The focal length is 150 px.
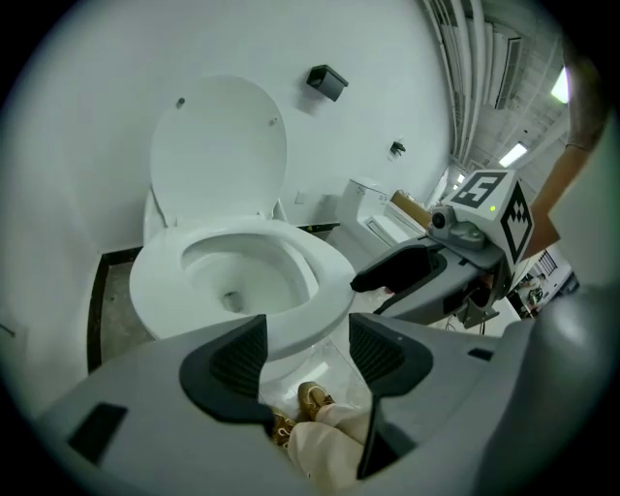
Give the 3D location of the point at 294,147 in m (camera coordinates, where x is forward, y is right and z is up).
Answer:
(0.733, -0.081, 0.550)

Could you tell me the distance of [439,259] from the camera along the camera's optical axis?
0.374ft

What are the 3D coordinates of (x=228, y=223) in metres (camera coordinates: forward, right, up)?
(0.387, -0.233, 0.063)

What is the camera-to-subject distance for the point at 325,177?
1.02 meters

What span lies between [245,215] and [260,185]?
0.10 metres

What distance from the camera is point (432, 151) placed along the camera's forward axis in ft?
6.23

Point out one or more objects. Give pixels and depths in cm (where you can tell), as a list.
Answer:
- shoes (312,395)
- lid (218,145): 30.4 cm

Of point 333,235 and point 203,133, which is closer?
point 203,133

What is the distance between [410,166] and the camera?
1725mm

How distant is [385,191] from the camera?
1.02m

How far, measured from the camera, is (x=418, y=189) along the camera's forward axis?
2.64 metres

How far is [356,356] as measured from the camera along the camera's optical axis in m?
0.08

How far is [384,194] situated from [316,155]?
59.7 centimetres

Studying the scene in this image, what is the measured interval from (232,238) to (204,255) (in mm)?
94

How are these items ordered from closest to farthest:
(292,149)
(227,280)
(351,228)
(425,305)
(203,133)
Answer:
(425,305) → (203,133) → (227,280) → (292,149) → (351,228)

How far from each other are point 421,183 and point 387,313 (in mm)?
3692

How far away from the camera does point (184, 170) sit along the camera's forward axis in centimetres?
27.5

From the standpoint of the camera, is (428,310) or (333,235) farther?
(333,235)
